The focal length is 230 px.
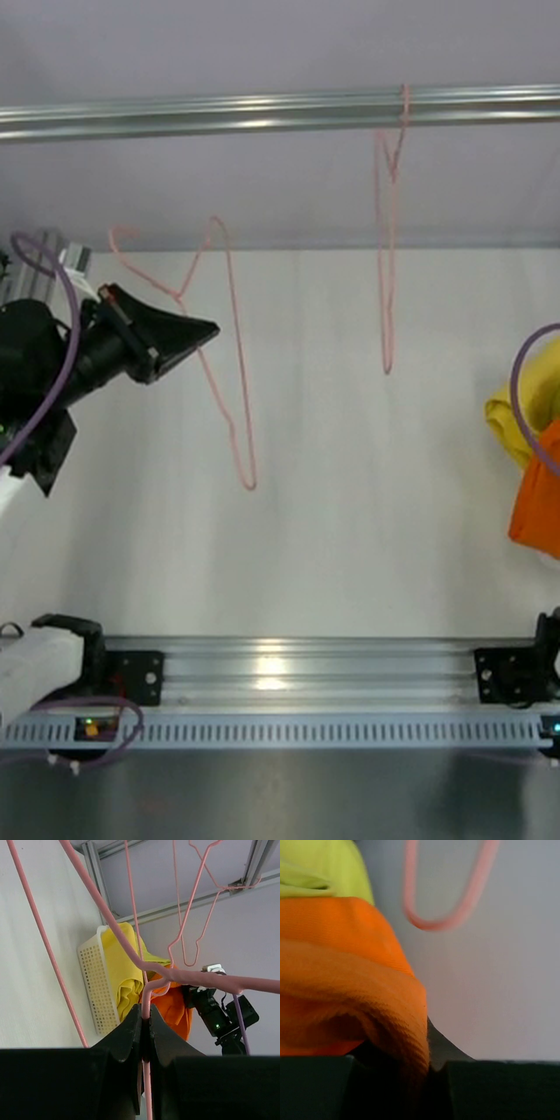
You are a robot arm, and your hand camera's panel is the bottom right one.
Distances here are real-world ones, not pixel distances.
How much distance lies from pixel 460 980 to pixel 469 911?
76 millimetres

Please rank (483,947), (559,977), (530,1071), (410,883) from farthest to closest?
(410,883)
(483,947)
(559,977)
(530,1071)

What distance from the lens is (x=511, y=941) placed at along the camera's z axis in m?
0.234

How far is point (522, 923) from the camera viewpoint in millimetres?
230

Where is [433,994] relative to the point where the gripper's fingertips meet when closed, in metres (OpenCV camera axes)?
(0.024, -0.004, 0.135)

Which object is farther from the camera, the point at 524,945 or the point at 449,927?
the point at 449,927

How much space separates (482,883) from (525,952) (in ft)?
0.284

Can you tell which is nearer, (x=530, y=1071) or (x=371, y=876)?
(x=530, y=1071)

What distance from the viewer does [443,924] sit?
27.2 cm

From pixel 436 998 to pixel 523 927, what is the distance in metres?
0.123

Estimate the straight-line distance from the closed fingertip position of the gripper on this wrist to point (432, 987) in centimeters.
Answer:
13.7

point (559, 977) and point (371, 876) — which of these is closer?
point (559, 977)

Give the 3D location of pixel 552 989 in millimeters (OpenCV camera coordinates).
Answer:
(127, 9, 220)

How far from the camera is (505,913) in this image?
236 mm

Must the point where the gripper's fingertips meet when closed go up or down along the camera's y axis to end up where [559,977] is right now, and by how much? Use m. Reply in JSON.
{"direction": "up", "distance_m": 0.023}

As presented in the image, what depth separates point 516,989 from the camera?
0.767 feet

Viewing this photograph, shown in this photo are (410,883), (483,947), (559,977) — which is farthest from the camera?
(410,883)

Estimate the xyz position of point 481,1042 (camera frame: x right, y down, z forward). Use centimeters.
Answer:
(6.8, 7.0, 25.4)

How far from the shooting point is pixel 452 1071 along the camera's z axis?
1.29 inches

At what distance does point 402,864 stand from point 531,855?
0.153m

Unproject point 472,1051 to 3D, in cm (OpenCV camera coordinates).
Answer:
(6.0, 8.1, 26.0)

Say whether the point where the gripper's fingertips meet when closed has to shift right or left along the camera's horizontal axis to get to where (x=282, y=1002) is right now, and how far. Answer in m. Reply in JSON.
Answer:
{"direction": "left", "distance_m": 0.061}

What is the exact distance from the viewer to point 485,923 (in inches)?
9.68

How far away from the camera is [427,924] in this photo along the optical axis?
0.283 m

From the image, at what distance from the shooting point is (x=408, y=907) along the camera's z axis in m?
0.296

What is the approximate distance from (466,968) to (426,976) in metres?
0.053

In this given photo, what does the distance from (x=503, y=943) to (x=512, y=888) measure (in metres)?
0.056
